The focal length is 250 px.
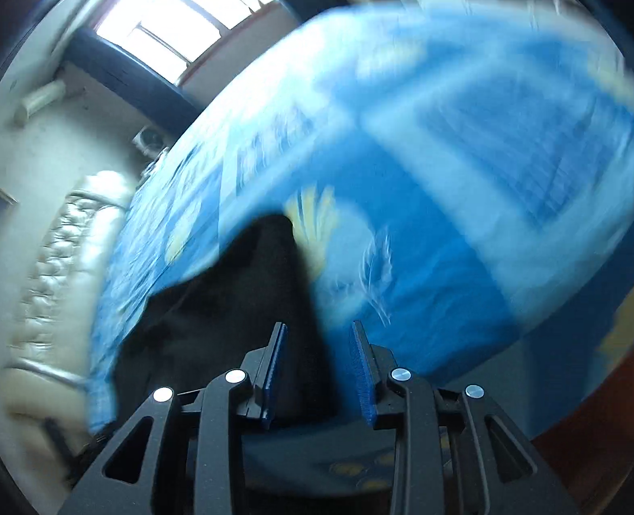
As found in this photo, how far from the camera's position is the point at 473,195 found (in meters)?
0.136

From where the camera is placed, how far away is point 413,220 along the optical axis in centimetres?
15.8

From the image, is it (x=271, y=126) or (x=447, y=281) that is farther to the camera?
(x=271, y=126)

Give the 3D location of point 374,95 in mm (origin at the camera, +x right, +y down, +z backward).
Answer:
(68, -198, -247)

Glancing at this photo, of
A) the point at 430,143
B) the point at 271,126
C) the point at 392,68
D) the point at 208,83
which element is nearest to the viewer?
the point at 430,143

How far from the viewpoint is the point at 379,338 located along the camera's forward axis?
0.140 m

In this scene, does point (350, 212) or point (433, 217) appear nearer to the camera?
point (433, 217)

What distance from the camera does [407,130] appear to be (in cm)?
19.3

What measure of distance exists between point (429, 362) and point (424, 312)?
2.9cm

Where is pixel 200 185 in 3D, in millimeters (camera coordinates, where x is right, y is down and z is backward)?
(-255, -161, -484)

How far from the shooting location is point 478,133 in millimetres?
148

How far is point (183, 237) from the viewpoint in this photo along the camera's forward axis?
410 millimetres

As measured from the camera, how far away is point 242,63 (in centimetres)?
214.6

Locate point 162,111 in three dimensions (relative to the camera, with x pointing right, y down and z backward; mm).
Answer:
(-1878, -1797, -2174)

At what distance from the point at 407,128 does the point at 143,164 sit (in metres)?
2.904

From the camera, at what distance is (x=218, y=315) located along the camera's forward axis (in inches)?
8.37

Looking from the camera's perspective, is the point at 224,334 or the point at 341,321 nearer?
the point at 341,321

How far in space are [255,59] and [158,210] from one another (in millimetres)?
2610

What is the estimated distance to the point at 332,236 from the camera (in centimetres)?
19.6

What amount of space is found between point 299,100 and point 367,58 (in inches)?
5.62

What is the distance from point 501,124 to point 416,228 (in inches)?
4.90

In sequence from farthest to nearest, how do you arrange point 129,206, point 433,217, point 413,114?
point 129,206, point 413,114, point 433,217

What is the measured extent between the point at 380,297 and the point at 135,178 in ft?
7.654
